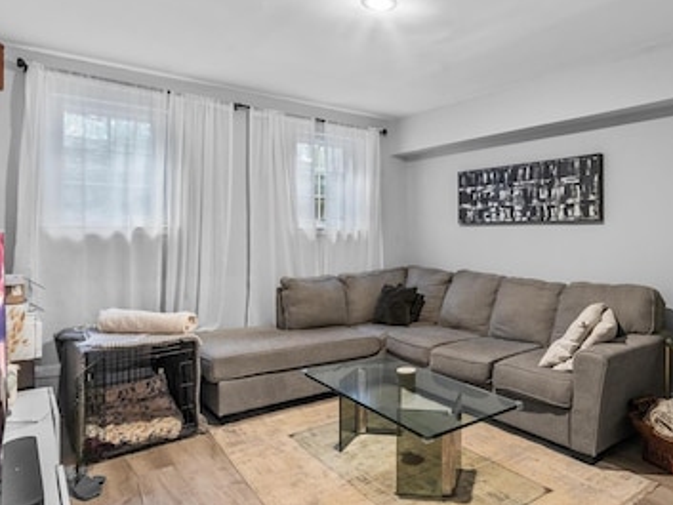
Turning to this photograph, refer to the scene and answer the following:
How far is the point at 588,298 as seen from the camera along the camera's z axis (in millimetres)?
3299

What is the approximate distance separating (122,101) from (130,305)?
1468 millimetres

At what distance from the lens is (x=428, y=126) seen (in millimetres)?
4855

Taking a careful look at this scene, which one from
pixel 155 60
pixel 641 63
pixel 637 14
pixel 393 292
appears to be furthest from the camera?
pixel 393 292

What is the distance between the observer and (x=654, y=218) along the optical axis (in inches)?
123

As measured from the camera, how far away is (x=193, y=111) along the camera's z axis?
426 centimetres

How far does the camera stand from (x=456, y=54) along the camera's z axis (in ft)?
10.8

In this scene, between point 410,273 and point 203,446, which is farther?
point 410,273

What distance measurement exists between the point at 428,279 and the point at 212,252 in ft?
6.18

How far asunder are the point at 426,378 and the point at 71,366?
2.11 metres

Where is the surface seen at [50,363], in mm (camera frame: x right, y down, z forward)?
(-1857, 740, 3959)

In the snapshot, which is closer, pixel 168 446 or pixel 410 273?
pixel 168 446

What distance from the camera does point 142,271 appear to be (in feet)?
13.7

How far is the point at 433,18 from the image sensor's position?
9.14 ft

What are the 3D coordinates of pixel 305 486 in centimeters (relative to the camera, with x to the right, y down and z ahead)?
(-12, 115, 262)

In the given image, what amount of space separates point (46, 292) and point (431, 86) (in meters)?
3.13

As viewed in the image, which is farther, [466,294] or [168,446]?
[466,294]

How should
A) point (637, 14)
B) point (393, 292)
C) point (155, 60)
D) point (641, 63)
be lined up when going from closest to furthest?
point (637, 14) → point (641, 63) → point (155, 60) → point (393, 292)

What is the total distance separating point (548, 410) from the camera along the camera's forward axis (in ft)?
9.18

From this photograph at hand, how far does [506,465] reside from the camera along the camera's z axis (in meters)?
2.65

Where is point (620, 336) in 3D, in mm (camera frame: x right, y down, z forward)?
(1801, 535, 2952)

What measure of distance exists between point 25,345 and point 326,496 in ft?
5.98

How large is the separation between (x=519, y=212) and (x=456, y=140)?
2.97 feet
